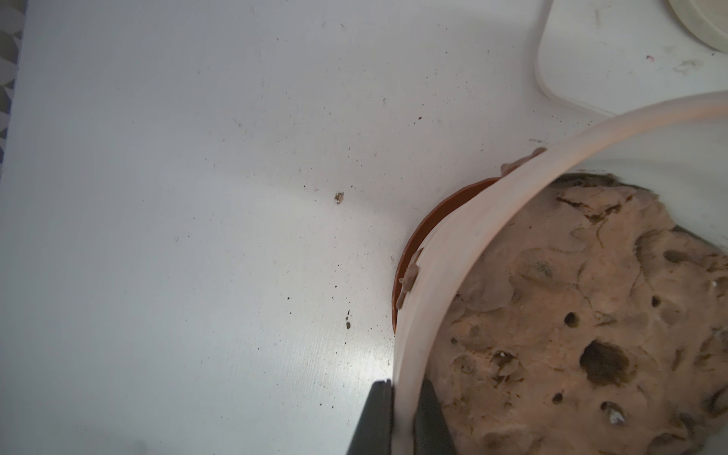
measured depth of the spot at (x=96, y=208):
24.7 cm
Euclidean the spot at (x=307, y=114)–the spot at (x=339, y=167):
5.6 cm
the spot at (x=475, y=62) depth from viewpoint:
23.2 cm
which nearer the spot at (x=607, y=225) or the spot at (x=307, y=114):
the spot at (x=607, y=225)
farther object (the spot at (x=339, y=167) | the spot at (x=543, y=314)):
the spot at (x=339, y=167)
